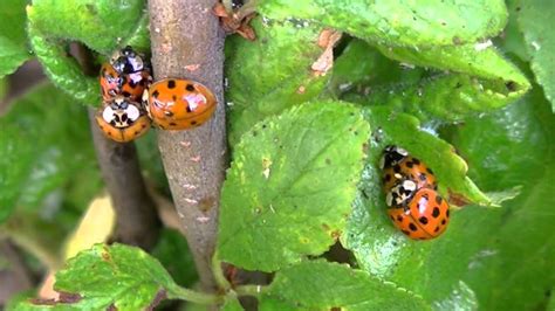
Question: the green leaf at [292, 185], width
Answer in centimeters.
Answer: About 1.3 cm.

